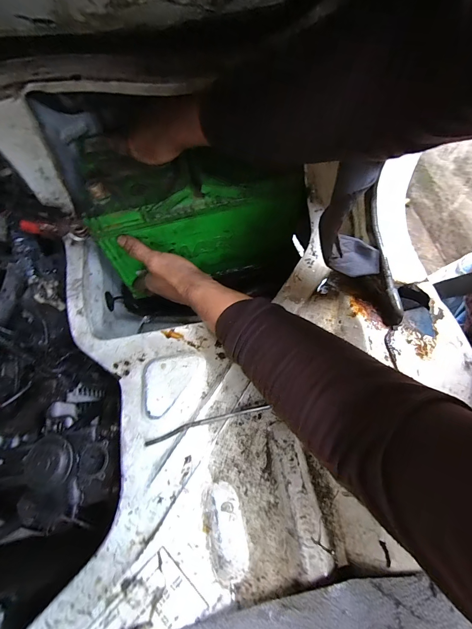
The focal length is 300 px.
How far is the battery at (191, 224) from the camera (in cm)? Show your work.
Opposite edges: (82, 216), (299, 216)
Physical span ≈ 34.0 cm
Span in the image = 299 − 82 = 217 px
Depth = focal length × physical span / span in the image = 300 × 34.0 / 217 = 47.0 cm
